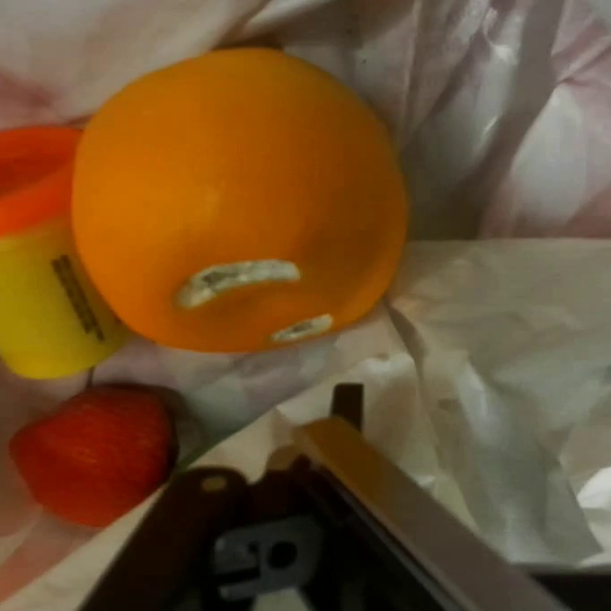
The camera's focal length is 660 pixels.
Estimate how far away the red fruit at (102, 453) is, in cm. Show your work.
Actual span ≈ 5.0 cm
Edges: (31, 496), (170, 413)
Apparent span = sqrt((170 - 31)^2 + (496 - 413)^2) = 162 px
Distance from the camera = focal length * actual span / apparent span = 660 * 5.0 / 162 = 20.4 cm
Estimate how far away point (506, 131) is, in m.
0.179
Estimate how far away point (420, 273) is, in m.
0.172
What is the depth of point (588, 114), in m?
0.166
